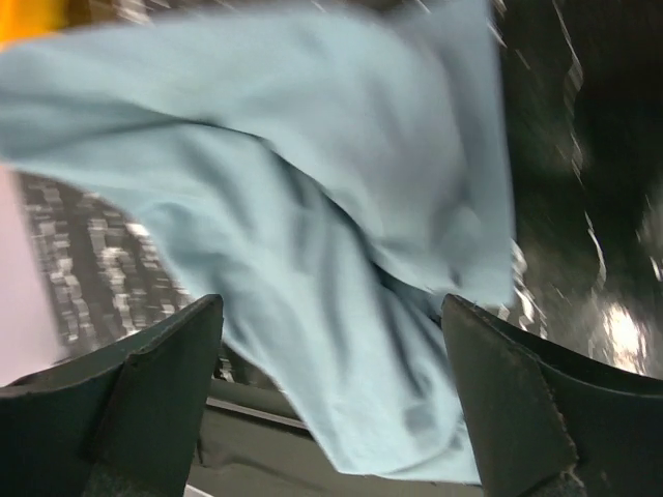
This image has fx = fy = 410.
Answer this for the image: the surface at (195, 89) closer to the camera than the surface at (247, 308)?
A) Yes
B) No
-> A
Please tell me the depth of the surface at (300, 90) as seen from the camera.
A) 4.4 in
B) 9.1 in
C) 6.4 in
D) 13.1 in
-> B
What depth would a depth sensor at the camera report for the surface at (65, 149)?
A) 10.1 in
B) 15.1 in
C) 22.5 in
-> A
What's the distance from my viewpoint to the surface at (222, 41)?
A) 17.4 in
B) 70.1 in
C) 8.7 in
D) 35.0 in
-> C
Of the surface at (63, 401) and the surface at (518, 212), which is a longer way from the camera?
A) the surface at (63, 401)
B) the surface at (518, 212)
-> B
If you stretched a string from the surface at (247, 308) straight to the surface at (65, 149), how long would it be?
A) 4.1 in
B) 7.0 in
-> B
